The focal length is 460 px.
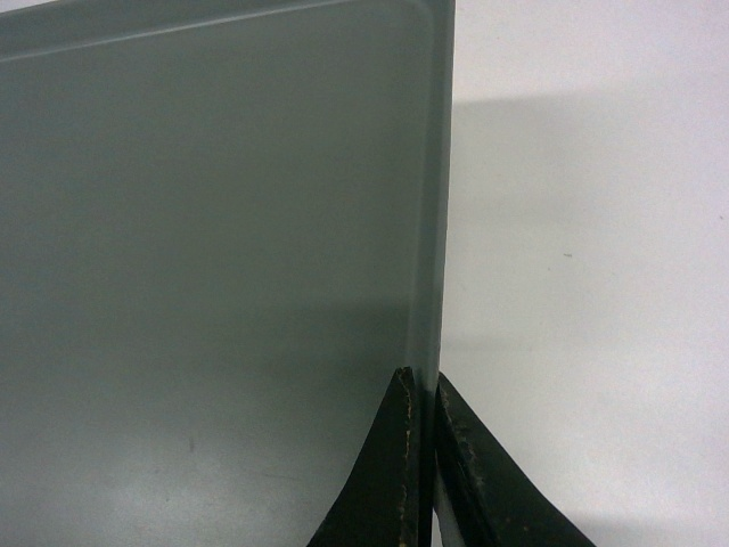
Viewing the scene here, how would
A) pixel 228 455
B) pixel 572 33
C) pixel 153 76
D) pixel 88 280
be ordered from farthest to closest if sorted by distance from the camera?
pixel 572 33, pixel 153 76, pixel 88 280, pixel 228 455

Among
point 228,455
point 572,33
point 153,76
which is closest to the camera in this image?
point 228,455

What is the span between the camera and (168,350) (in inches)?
4.95

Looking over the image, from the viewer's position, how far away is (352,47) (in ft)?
0.528

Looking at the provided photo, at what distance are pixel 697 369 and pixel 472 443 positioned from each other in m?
0.168

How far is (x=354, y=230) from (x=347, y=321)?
0.028 m

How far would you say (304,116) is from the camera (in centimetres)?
15.4

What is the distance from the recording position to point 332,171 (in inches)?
5.60

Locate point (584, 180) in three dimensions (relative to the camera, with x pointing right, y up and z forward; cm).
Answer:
(11.2, 5.3, 23.8)

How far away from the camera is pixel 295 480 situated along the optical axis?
0.107 meters

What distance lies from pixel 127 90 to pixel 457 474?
0.187 meters

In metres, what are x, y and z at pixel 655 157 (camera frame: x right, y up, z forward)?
(0.147, 0.064, 0.235)

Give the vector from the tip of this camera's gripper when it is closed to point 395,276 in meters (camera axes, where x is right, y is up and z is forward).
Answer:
(-0.003, 0.024, 0.022)

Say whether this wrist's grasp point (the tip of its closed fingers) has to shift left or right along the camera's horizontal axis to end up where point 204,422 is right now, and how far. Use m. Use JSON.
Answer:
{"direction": "left", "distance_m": 0.051}

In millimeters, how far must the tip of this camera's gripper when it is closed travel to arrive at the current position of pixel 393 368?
11

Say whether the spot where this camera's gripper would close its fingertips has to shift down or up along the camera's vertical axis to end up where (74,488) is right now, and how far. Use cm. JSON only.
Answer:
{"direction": "down", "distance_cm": 3.1}

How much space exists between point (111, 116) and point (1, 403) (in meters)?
0.109

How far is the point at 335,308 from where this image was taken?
0.121 metres

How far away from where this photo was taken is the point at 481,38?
11.48 inches

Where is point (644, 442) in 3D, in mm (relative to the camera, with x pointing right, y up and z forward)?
(112, -66, 185)

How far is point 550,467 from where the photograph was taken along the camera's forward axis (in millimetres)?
189

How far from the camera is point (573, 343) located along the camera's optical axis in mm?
207

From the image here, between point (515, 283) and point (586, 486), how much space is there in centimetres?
9.4

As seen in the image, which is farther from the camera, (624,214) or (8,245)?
(624,214)

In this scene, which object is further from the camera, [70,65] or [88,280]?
[70,65]

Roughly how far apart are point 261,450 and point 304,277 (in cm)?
4.6
